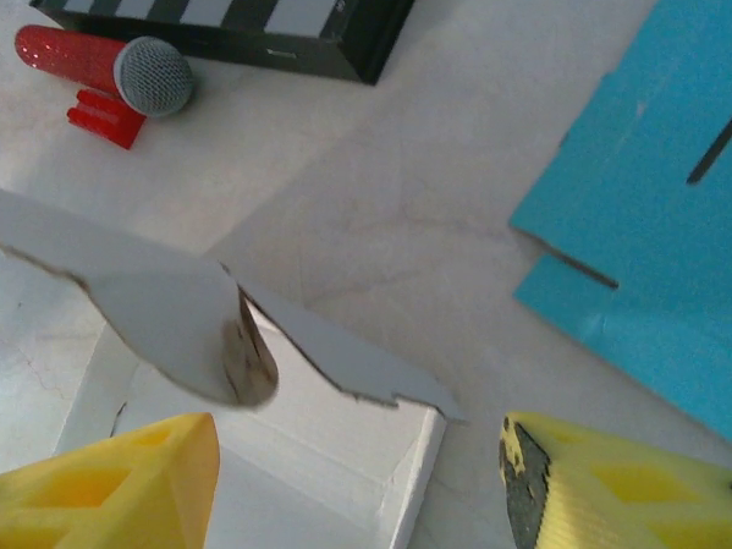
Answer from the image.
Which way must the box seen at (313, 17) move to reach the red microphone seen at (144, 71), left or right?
left

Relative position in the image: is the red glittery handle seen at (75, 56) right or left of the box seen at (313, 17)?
left

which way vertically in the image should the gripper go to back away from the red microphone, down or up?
down

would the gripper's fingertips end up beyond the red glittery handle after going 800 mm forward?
yes

